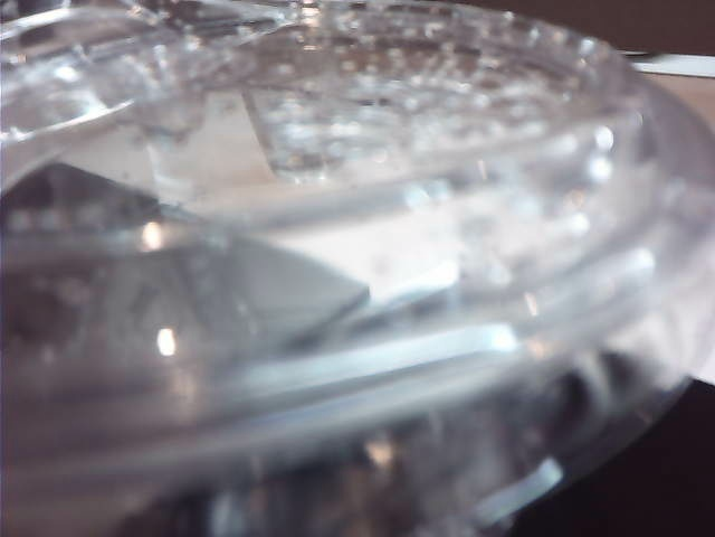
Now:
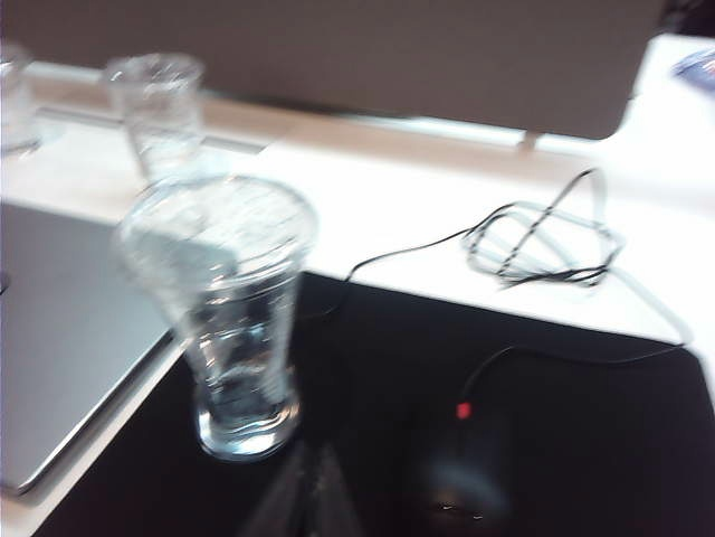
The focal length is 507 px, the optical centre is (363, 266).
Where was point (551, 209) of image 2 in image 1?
out of view
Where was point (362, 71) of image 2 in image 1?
out of view
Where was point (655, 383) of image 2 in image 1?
out of view
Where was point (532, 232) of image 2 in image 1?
out of view
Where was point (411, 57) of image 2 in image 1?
out of view
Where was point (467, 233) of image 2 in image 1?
out of view
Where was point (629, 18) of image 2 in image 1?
out of view
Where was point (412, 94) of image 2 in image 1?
[663, 16]
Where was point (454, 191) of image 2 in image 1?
out of view
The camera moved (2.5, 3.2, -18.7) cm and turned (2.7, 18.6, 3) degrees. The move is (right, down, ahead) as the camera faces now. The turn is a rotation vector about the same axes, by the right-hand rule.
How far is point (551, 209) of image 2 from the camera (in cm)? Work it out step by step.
Same point in image 1: out of view, so can't triangulate
Estimated depth ≈ 54.6 cm
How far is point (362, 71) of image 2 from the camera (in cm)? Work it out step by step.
Same point in image 1: out of view, so can't triangulate
Estimated depth ≈ 67.9 cm
